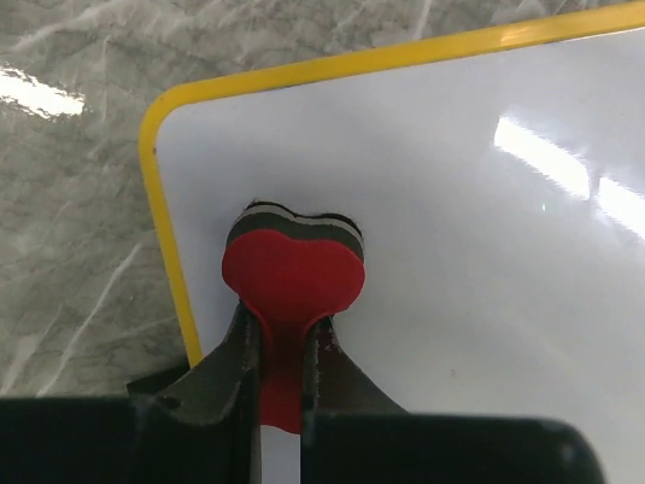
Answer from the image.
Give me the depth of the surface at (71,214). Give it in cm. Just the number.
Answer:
16.4
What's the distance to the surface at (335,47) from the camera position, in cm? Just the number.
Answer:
19.9
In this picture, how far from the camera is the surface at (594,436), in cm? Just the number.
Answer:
16.3
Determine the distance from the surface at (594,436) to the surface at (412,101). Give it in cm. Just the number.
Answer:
13.1
